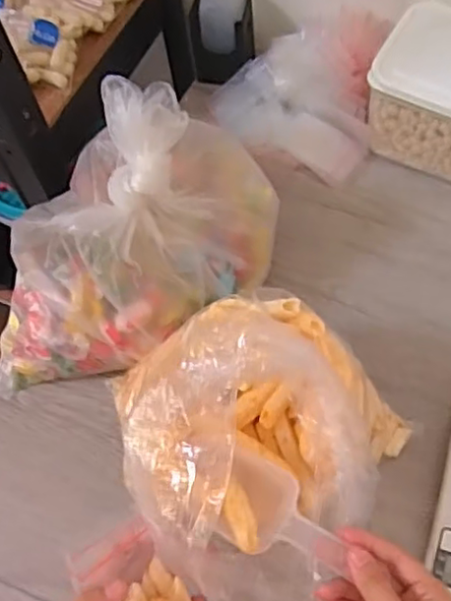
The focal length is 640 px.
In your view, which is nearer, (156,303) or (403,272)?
(156,303)

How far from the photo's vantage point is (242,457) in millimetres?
419

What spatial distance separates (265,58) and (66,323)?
0.39 m

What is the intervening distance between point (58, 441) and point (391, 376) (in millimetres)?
292

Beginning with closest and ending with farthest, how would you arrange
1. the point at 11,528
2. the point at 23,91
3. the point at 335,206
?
the point at 11,528 < the point at 23,91 < the point at 335,206

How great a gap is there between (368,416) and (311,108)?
364 mm

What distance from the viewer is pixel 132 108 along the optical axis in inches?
18.18

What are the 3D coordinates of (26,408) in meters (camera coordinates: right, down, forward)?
(-0.173, 0.095, 0.566)

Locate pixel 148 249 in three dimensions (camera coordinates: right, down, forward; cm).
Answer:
(-5.9, -3.9, 50.7)

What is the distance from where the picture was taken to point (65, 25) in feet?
2.10

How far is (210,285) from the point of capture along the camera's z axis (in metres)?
0.52

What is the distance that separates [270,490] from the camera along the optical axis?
414mm

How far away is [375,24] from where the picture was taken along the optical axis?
2.205ft

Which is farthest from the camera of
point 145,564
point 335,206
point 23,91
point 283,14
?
point 283,14

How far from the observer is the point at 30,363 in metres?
0.56

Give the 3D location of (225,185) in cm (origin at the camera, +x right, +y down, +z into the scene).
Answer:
(0.1, -10.0, 57.5)

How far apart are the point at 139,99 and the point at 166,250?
10.8 cm

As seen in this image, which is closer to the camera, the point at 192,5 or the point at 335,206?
the point at 335,206

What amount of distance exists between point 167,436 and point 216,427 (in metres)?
0.03

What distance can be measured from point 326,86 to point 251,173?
16.6 centimetres

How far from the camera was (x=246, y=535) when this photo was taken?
1.249 feet

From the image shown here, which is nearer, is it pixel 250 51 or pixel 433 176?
pixel 433 176

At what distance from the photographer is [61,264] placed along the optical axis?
1.677 feet
